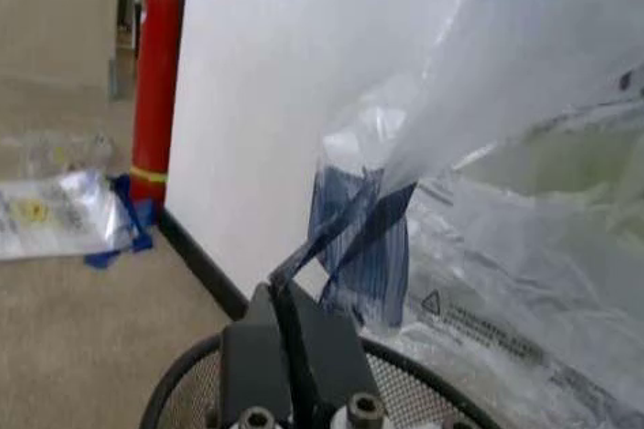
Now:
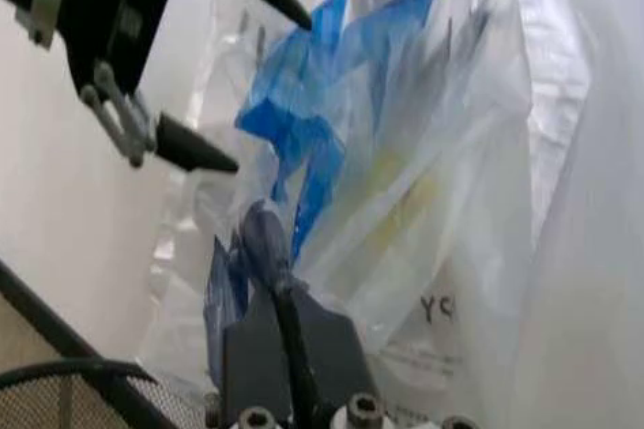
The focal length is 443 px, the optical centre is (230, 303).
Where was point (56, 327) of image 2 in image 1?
[235, 300]
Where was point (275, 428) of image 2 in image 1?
on the gripper
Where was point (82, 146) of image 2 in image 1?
[280, 127]
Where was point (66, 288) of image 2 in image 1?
[248, 263]
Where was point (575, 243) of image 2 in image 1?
out of view
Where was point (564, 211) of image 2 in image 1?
out of view
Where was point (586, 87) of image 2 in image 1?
out of view
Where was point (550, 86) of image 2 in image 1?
out of view
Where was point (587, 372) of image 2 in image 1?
out of view
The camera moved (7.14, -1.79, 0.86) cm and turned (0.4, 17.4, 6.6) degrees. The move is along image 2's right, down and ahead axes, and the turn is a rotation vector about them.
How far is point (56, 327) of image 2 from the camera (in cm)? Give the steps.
Match in image 1: (235, 300)
Lens distortion: small
Corrected for the turn = (235, 300) rotated by (-0.4, -17.4, -6.6) degrees = (97, 310)
Parallax in x = 97 - 56 = 41 px
Pixels from centre = 97 - 230 = -133 px
Depth = (focal length * move right - pixels from centre * move ahead) / parallax = (443 * 7.14 - (-133) * 0.86) / 41 = (3163.02 - (-114.38)) / 41 = 3277.4 / 41 = 79.9 cm
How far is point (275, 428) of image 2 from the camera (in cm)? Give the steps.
Match in image 1: it moves with the camera, so can't triangulate
Depth by eye ≈ 9.2 cm
